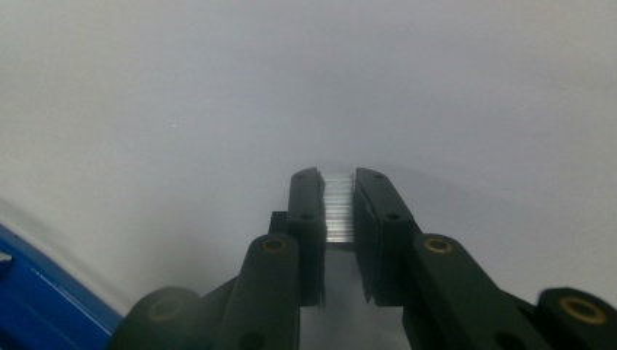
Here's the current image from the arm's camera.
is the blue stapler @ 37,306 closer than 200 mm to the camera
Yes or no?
Yes.

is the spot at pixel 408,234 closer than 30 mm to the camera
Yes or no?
No.

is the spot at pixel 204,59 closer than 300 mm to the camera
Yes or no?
Yes.

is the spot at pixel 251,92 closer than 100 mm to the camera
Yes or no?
No.

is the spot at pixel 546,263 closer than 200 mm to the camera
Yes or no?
Yes.

